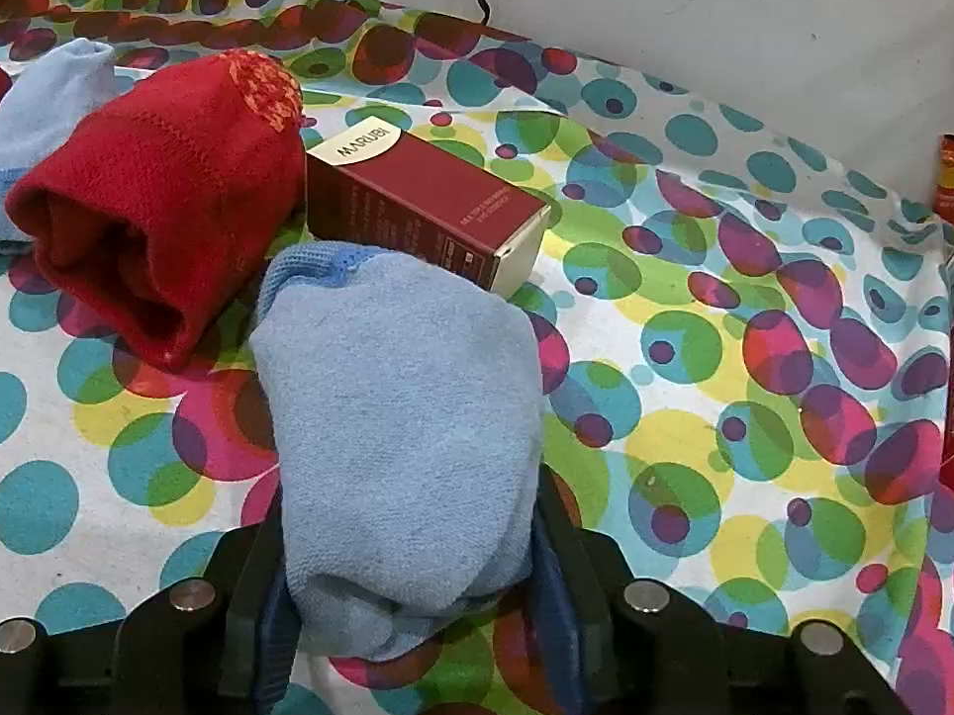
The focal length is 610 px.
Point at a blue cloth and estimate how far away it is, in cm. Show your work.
Pixel: (404, 388)
Opposite edges: (279, 461), (541, 422)
Apparent span = sqrt((541 - 279)**2 + (461 - 422)**2) = 265 px
True span ~ 4.5 cm
Distance from the camera = focal length * true span / apparent span = 610 * 4.5 / 265 = 10.4 cm
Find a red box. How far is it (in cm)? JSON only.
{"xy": [381, 187], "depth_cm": 14.8}
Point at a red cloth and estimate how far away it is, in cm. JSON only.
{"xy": [167, 196], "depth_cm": 11.9}
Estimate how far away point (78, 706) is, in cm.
6.2
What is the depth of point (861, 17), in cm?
18.8
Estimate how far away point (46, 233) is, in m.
0.123
